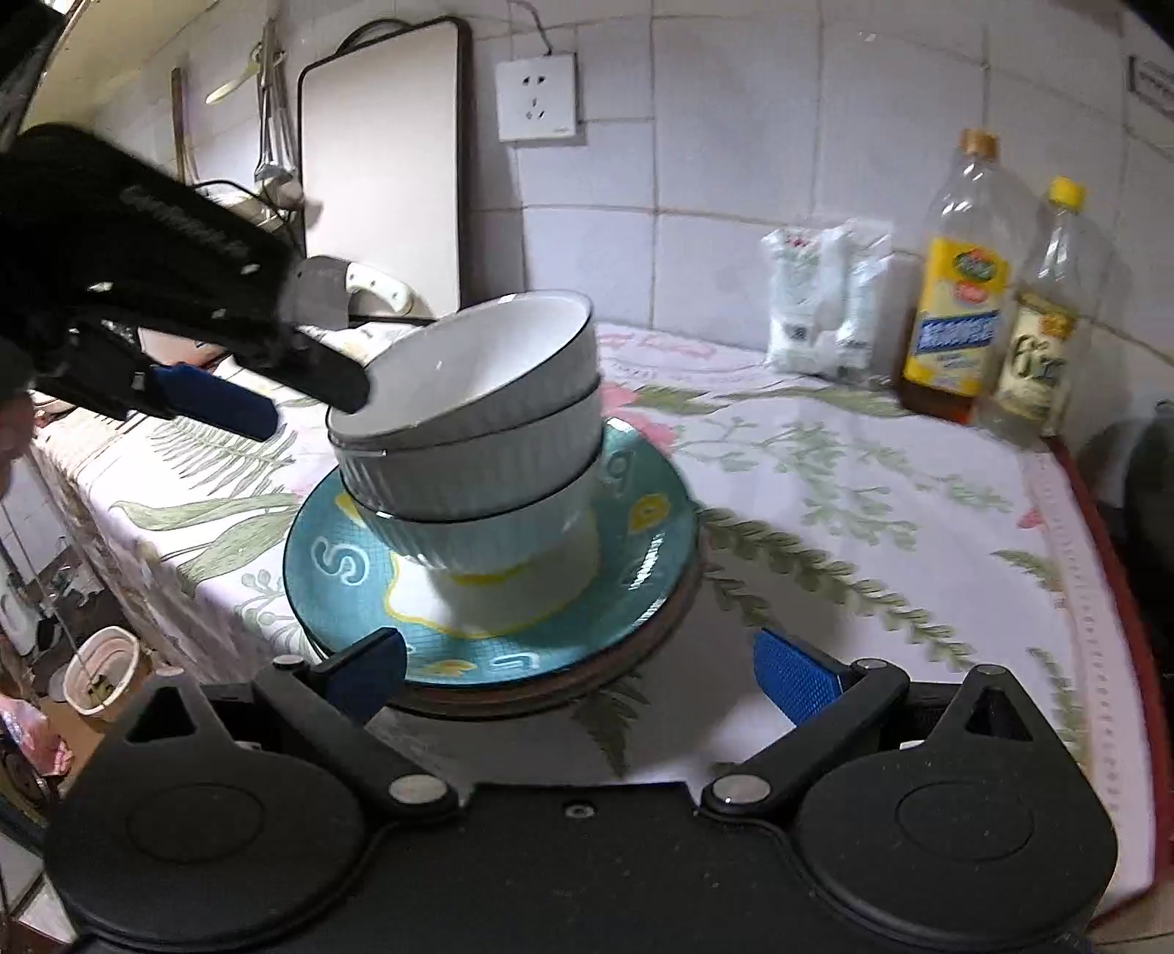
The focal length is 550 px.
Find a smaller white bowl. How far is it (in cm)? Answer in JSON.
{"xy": [495, 544], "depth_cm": 20.7}
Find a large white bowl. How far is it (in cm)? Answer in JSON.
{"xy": [495, 365], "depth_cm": 25.5}
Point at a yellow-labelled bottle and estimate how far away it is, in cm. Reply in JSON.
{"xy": [955, 323], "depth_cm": 35.3}
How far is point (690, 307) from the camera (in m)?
0.523
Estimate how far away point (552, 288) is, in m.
0.574
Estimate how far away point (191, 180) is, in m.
0.663
